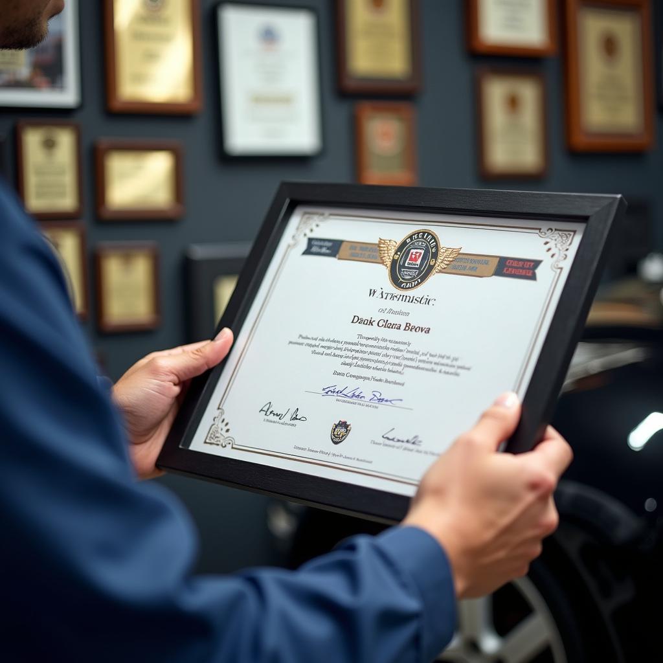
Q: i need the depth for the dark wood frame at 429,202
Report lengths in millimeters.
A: 1020 mm
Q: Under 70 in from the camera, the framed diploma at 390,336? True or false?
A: true
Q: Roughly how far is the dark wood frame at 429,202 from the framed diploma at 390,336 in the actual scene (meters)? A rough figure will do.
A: 0.12 m
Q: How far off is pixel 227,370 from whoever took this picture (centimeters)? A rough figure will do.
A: 105 cm
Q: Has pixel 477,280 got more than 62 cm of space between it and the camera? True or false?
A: true
